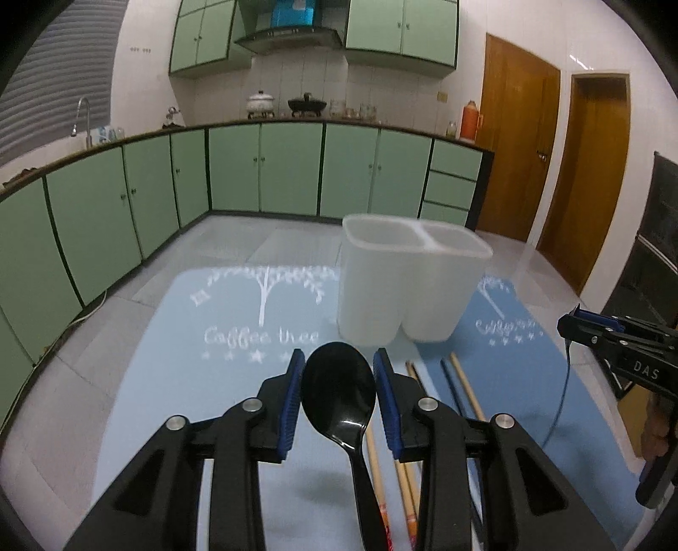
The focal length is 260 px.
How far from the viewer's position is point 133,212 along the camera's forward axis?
3.508ft

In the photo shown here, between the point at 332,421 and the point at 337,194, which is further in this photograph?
the point at 337,194

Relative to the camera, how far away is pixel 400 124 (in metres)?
1.87

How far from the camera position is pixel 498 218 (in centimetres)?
221.8

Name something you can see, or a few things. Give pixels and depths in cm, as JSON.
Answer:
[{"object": "black spoon", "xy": [339, 391], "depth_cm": 10.5}, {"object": "pale blue mat", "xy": [190, 360], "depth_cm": 23.4}, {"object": "wooden door", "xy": [517, 144], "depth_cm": 175.1}, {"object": "translucent white holder", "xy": [403, 288], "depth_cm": 23.7}]

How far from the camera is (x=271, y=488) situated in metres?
0.15

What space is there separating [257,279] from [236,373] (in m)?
0.16

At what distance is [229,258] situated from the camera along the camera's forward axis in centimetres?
141.5

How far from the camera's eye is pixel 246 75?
1.70 m

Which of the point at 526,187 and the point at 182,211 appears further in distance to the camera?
the point at 526,187

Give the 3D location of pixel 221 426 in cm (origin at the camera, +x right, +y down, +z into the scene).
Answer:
(-3.6, 4.2, 6.6)

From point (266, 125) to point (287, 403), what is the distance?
195.6cm

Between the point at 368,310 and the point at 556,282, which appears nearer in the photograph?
the point at 368,310

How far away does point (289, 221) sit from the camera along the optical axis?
1939mm

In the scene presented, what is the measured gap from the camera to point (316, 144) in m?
1.60

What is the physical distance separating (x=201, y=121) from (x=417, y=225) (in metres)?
2.80

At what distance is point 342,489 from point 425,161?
1.84 m

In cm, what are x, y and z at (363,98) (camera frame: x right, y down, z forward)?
(20.5, -162.5, 178.0)
